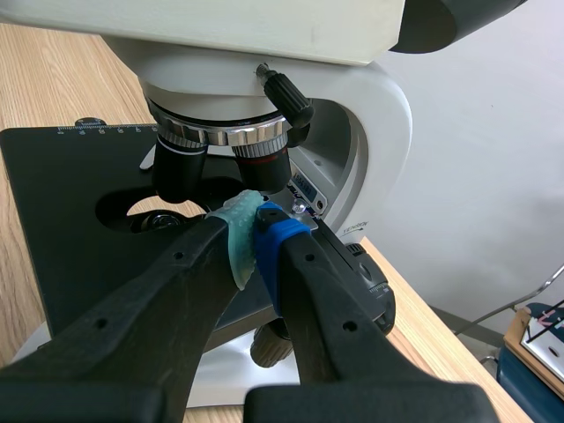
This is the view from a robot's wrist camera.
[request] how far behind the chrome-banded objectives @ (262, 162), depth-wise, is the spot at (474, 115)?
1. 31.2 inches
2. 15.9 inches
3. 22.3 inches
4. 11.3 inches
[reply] 1. 31.2 inches
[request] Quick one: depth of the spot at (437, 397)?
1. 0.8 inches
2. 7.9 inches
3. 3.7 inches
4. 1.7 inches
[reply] 4. 1.7 inches
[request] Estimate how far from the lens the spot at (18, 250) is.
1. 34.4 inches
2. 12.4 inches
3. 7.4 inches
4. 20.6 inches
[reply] 2. 12.4 inches
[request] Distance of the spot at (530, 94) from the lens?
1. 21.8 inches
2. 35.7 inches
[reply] 2. 35.7 inches
